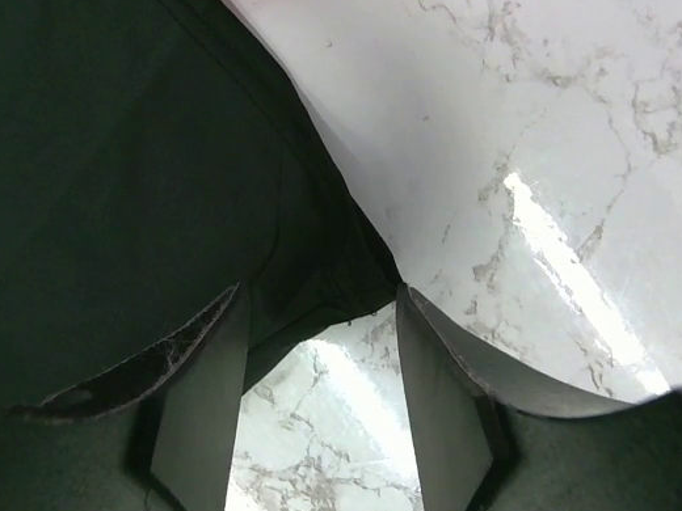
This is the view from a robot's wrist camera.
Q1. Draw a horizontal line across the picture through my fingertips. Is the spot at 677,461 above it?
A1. No.

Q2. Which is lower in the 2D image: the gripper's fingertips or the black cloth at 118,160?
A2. The gripper's fingertips.

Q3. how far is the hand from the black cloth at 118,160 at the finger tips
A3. Approximately 94 millimeters.

